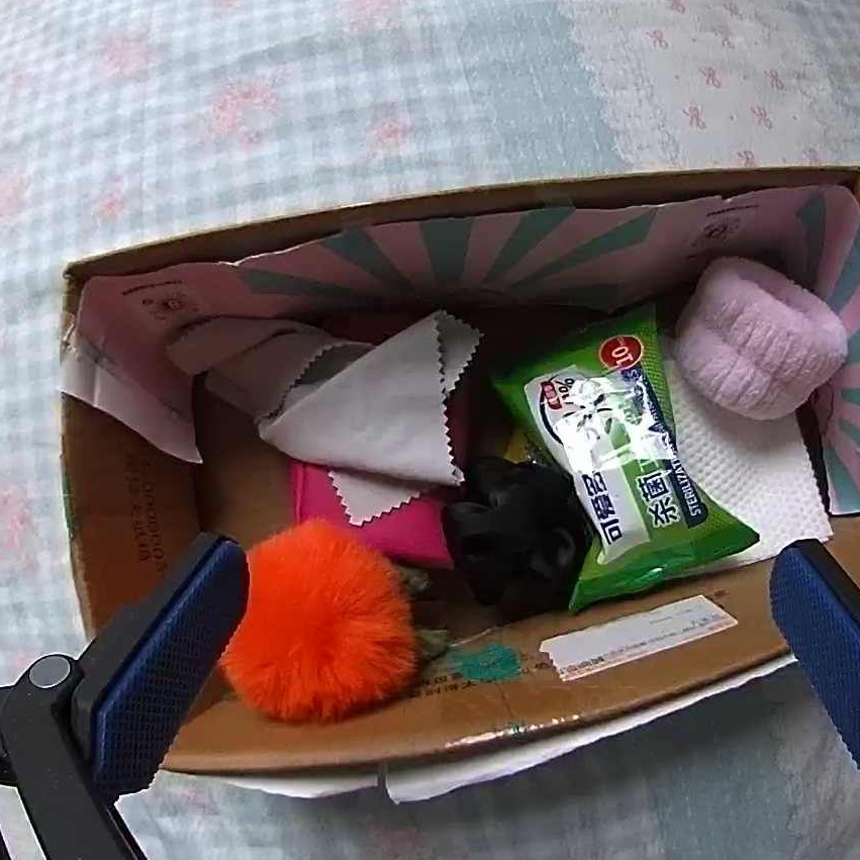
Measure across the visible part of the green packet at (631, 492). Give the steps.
Physical size ≈ 10.5 cm
Opposite edges: (568, 338), (666, 578)
Apparent size = sqrt((666 - 568)^2 + (578 - 338)^2) = 259 px
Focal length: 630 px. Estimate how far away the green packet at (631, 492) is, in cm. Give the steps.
Depth = focal length * physical size / apparent size = 630 * 10.5 / 259 = 25.5 cm
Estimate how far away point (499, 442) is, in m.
0.272
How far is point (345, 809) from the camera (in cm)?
22.9
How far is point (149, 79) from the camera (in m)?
0.306
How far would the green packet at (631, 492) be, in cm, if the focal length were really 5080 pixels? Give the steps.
Depth = focal length * physical size / apparent size = 5080 * 10.5 / 259 = 205.9 cm
